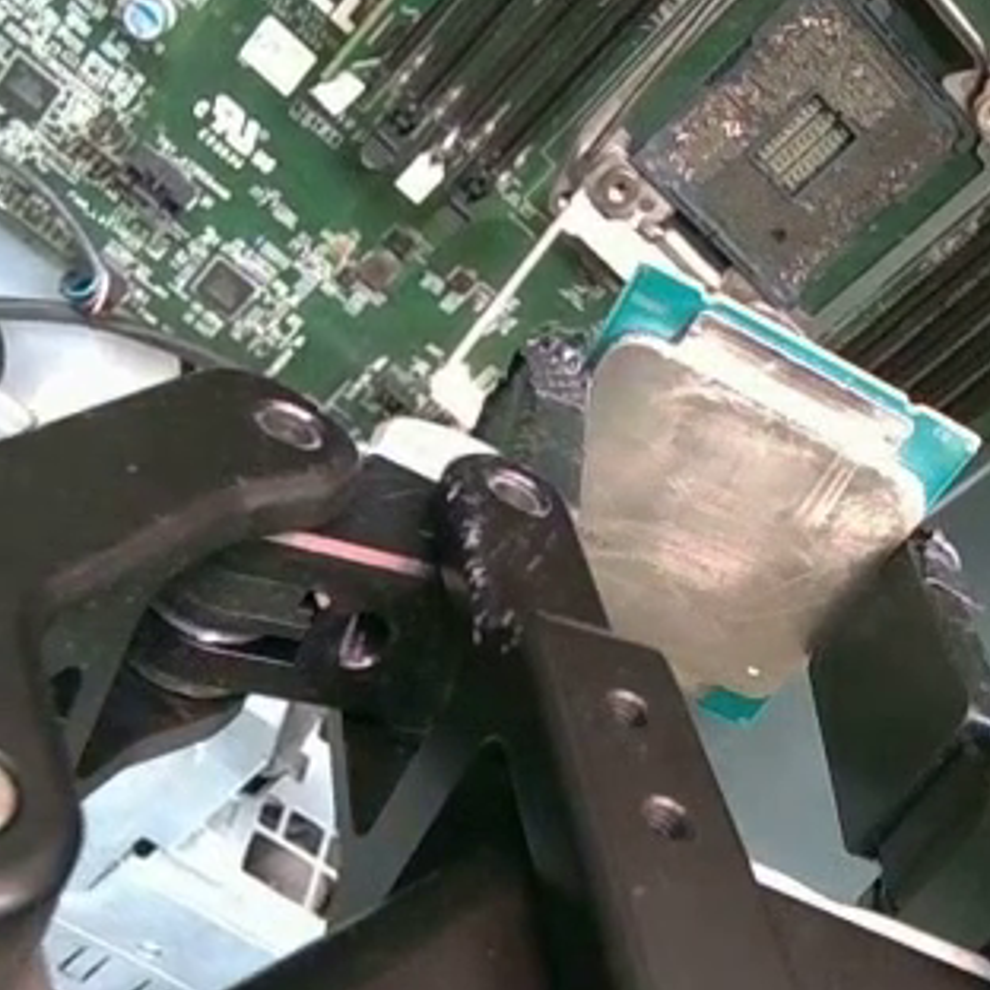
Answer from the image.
**Question:** The chip seen at x=820, y=128 never gets reached by a sideways scan starting at the image centre if the scan goes which way, left or right?
**Answer:** Left

**Question:** Would a gripper starting at the left edge of the image have less or more risk of hitting the circuit board seen at x=255, y=176 than one at the right edge?
**Answer:** More

